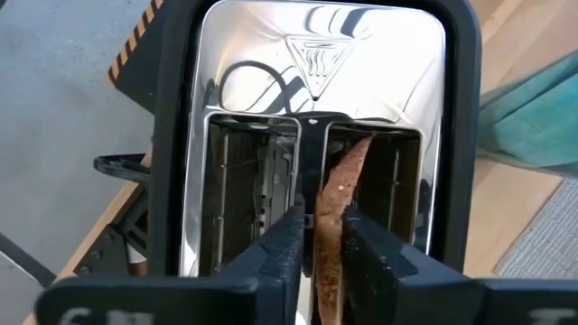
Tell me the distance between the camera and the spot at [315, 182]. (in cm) 10.5 centimetres
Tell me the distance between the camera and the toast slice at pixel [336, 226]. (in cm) 9.7 centimetres
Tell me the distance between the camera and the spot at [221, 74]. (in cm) 10.7 centimetres
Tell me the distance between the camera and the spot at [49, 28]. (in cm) 109.6 centimetres
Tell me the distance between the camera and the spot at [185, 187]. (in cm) 11.1 centimetres
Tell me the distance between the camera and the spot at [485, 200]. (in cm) 28.5 centimetres
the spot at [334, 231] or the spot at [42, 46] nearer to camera the spot at [334, 231]
